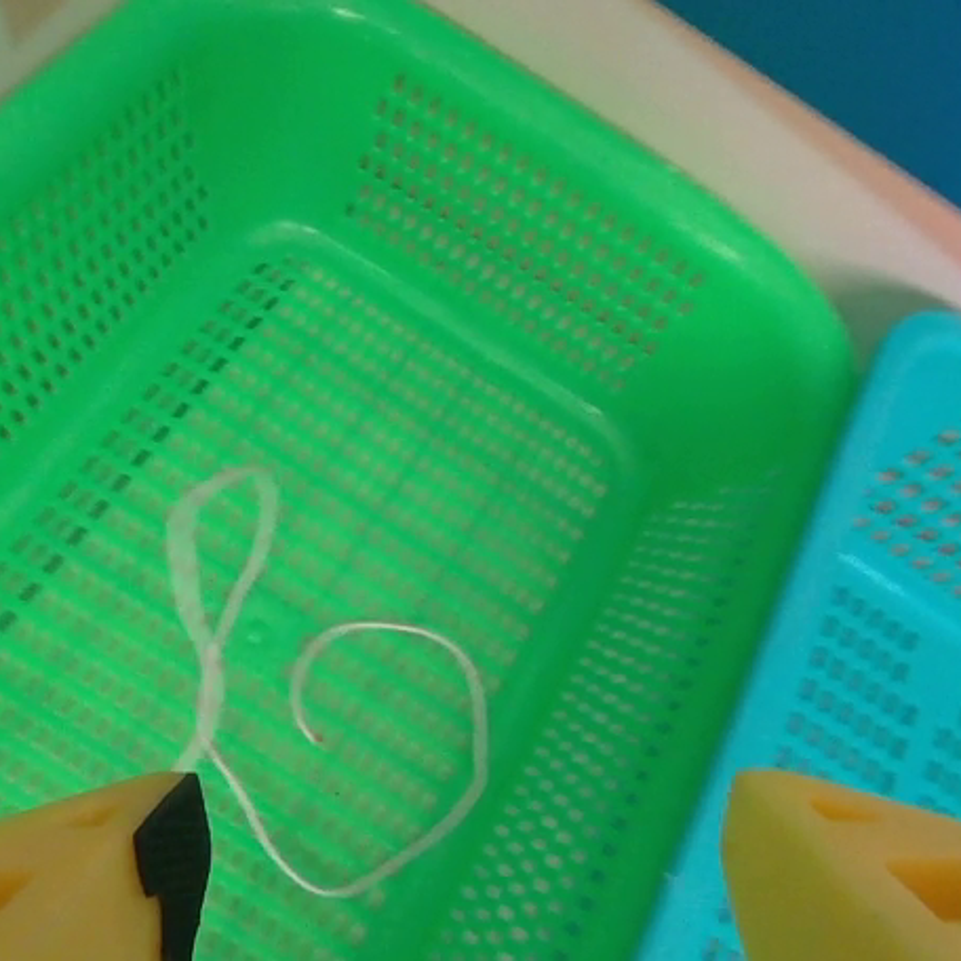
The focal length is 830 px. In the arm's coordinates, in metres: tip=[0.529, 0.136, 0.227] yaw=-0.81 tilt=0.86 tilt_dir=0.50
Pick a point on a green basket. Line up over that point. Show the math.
Green basket: pixel (306, 241)
Where the gripper would land: (298, 823)
Error right in the image ≈ -0.010 m
Error up in the image ≈ 0.220 m
Image right, in the arm's axes = (cos(yaw), sin(yaw)) = (cos(-0.81), sin(-0.81)) = (0.689, -0.724)
Image up, in the arm's axes = (-sin(yaw), cos(yaw)) = (0.724, 0.689)
Move = error right × image right + error up × image up = -0.010 × (0.689, -0.724) + 0.220 × (0.724, 0.689) = (0.152, 0.159) m
Target = tip + move = (0.529, 0.136) + (0.152, 0.159) = (0.681, 0.295) m
Length of the move = √(0.152² + 0.159²) = 0.220 m
Lined up before moving (within 0.02 m)? 0.220 ≥ 0.02, so no
